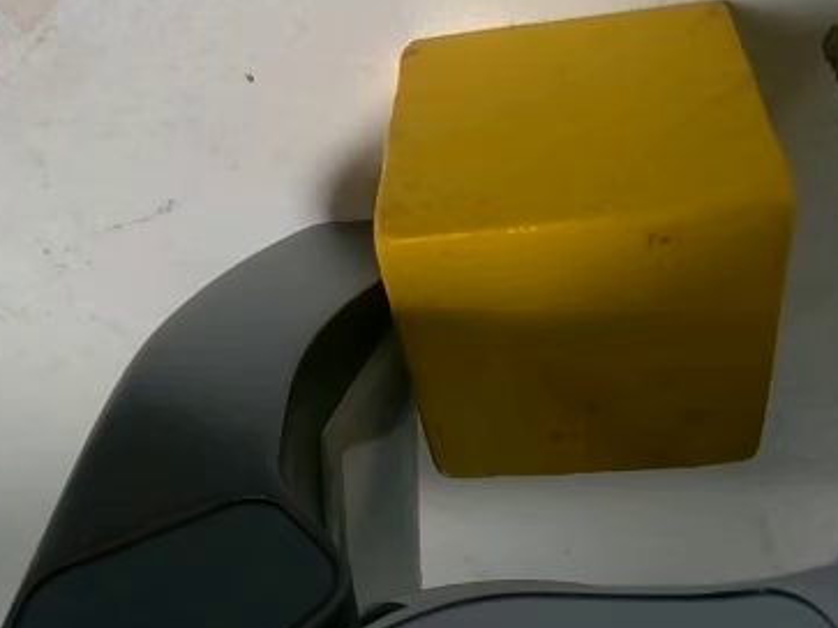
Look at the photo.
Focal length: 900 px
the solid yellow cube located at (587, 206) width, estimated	3.8 cm
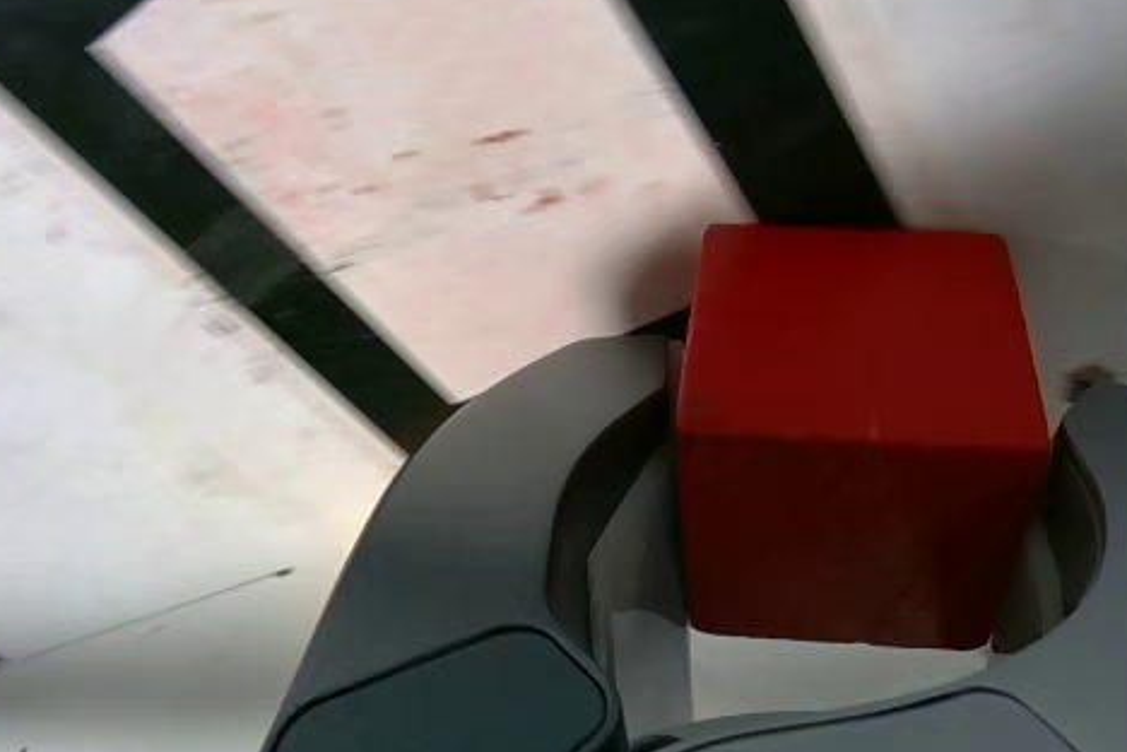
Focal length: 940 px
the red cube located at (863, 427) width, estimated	3.7 cm
